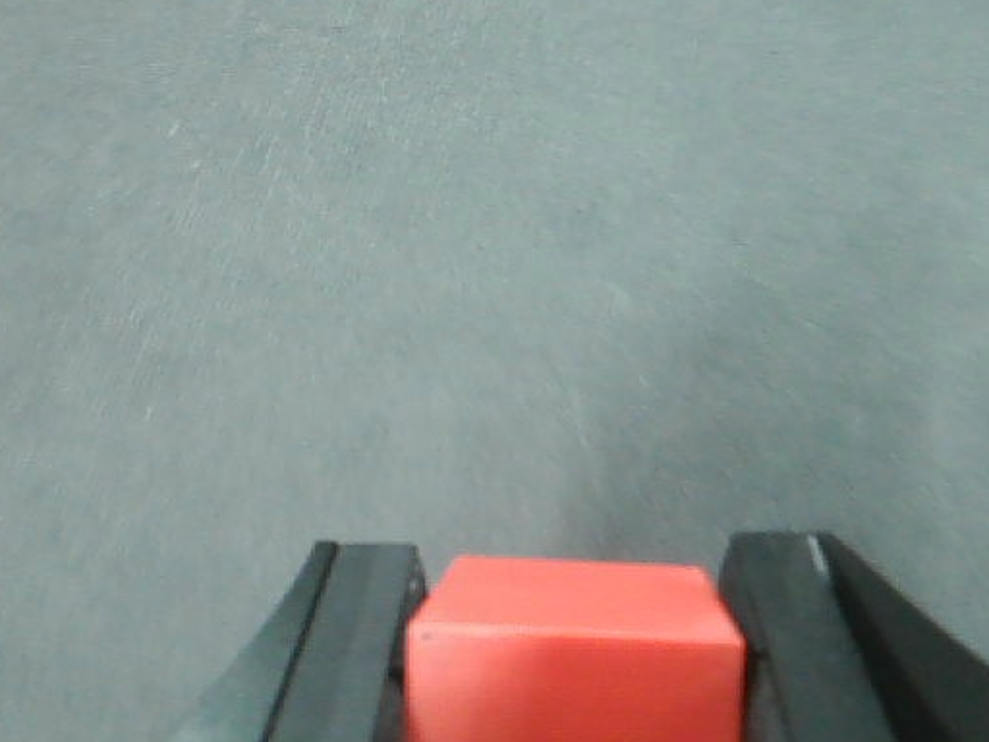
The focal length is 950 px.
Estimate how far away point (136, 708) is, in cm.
26.4
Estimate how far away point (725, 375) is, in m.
0.311
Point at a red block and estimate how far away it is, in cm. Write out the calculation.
Location: (576, 684)
Endpoints: (408, 697), (740, 697)
Apparent size = 740 − 408 = 332 px
Real size ≈ 3.3 cm
Distance = focal length × real size ÷ apparent size = 950 × 3.3 ÷ 332 = 9.4 cm
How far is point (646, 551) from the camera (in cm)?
28.8
